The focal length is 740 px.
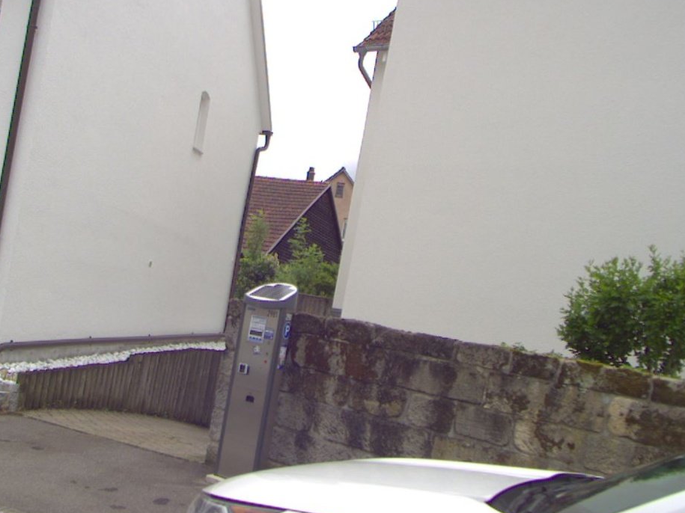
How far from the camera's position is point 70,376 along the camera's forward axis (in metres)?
9.23

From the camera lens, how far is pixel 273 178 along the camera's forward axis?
33591 mm

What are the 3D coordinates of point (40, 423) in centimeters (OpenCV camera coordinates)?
(-342, 182, 786)

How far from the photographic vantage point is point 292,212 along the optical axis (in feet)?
99.9

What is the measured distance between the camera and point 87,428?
811 centimetres

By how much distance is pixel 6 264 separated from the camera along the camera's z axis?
8804 mm

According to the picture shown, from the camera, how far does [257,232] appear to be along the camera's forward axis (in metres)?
26.5

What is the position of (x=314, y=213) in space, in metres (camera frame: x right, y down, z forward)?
(-1.31, -1.72, 31.87)

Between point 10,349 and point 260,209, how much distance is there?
73.5ft

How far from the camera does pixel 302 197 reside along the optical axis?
1249 inches

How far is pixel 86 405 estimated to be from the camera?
9.67 meters

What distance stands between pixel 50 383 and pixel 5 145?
2.98 metres

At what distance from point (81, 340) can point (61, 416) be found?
1956mm

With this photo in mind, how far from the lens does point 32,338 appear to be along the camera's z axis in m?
9.40

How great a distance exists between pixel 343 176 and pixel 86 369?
113 feet

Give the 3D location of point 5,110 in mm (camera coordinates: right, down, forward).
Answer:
(-4335, -1816, 9145)
